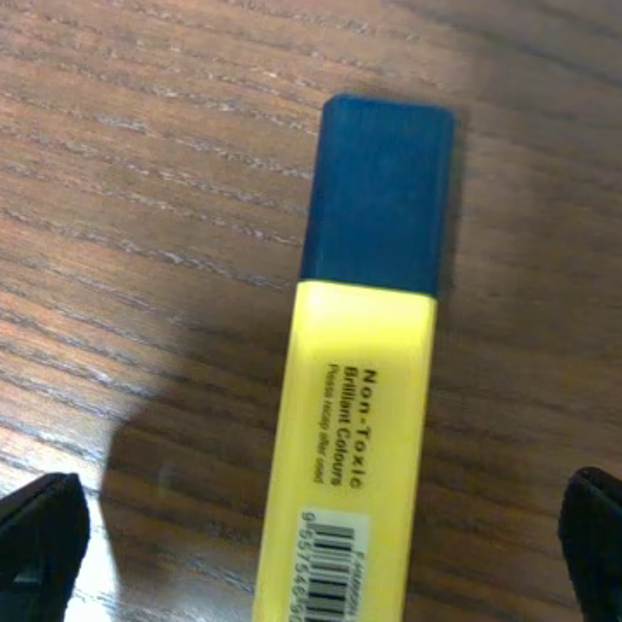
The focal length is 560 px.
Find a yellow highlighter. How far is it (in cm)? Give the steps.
Pixel: (336, 536)
Endpoints: (289, 356), (428, 374)
Apparent span = √((428 − 289)² + (374 − 356)²) = 140 px
True span ≈ 2.4 cm
Depth = focal length × true span ÷ apparent span = 560 × 2.4 ÷ 140 = 9.6 cm
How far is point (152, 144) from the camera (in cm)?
11.6
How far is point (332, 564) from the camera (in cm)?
9.2
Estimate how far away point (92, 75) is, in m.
0.117
